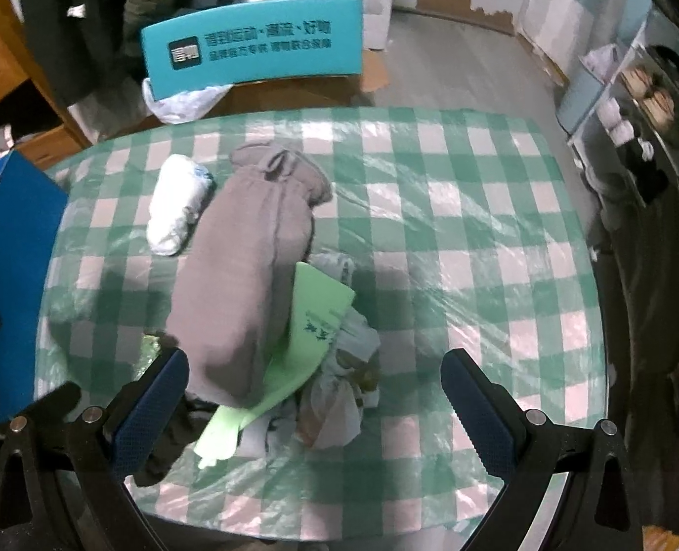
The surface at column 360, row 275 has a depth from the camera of 260 mm.
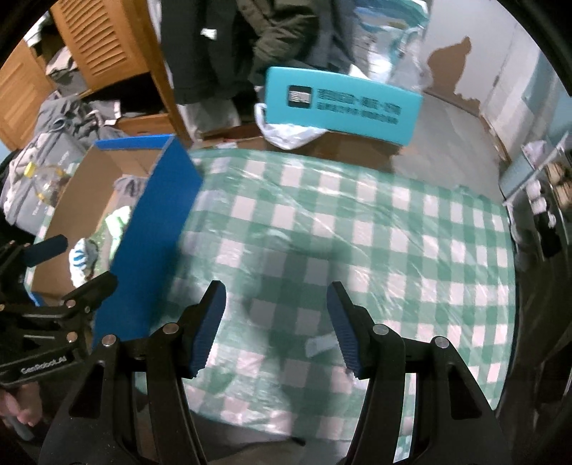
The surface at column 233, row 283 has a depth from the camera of 281 mm.
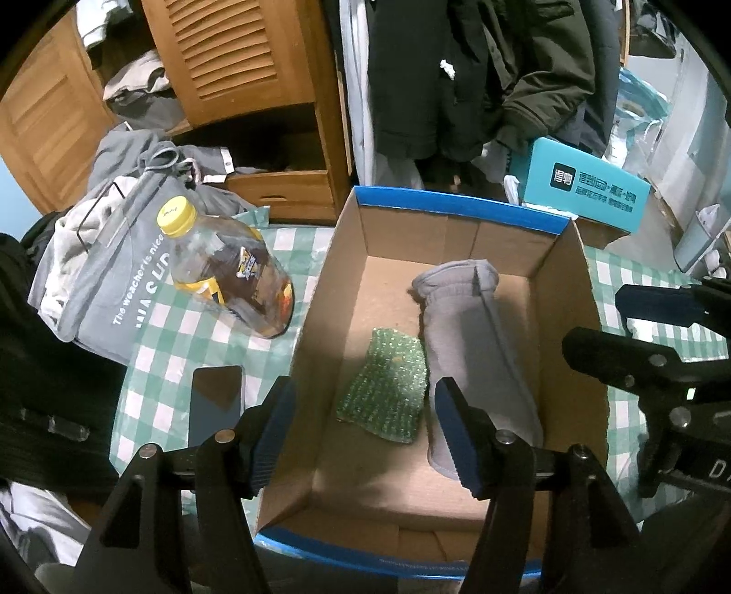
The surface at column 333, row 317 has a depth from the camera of 253 mm.
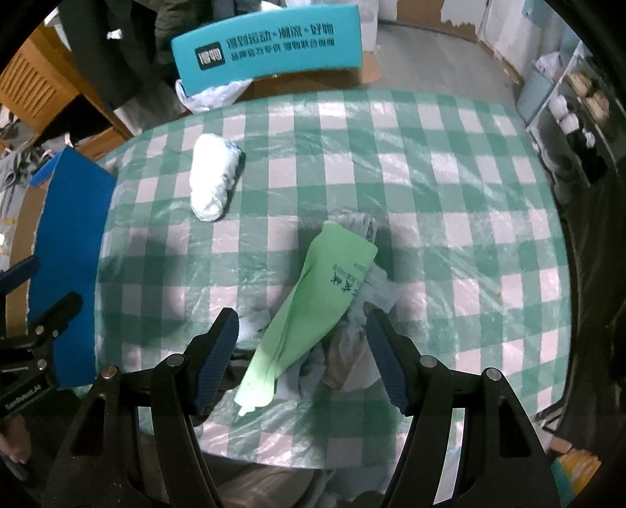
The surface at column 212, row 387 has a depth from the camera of 73 mm.
